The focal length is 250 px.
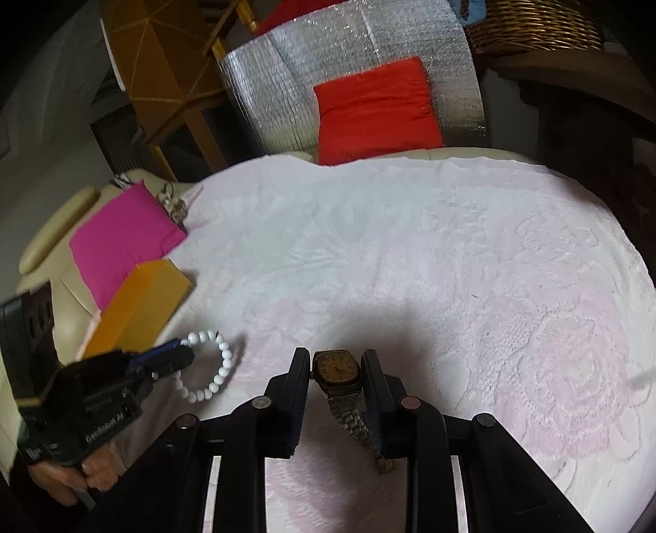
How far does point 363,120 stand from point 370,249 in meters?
0.606

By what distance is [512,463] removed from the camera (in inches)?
1.69

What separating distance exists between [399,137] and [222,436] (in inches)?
30.77

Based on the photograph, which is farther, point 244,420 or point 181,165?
point 181,165

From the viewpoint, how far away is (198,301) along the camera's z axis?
1.154 feet

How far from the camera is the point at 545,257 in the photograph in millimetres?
194

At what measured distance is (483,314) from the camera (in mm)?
187

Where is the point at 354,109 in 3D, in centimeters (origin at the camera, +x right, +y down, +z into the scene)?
(7.4, -58.3, 66.8)

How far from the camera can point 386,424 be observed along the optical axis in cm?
7.0

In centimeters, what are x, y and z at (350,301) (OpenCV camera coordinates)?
(1.8, 1.3, 24.4)

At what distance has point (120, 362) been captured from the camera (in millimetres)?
145

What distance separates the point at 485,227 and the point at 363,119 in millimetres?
614

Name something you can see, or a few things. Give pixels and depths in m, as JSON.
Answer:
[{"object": "metal wristwatch", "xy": [336, 367], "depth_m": 0.112}, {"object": "magenta cushion", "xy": [119, 238], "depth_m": 0.564}, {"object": "orange box", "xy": [139, 308], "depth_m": 0.298}]

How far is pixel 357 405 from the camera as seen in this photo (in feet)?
0.369

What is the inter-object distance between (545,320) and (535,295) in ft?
0.095

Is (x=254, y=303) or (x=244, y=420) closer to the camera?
(x=244, y=420)

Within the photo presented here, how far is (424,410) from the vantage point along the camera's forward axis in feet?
0.229

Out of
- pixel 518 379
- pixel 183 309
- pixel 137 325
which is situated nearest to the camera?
pixel 518 379
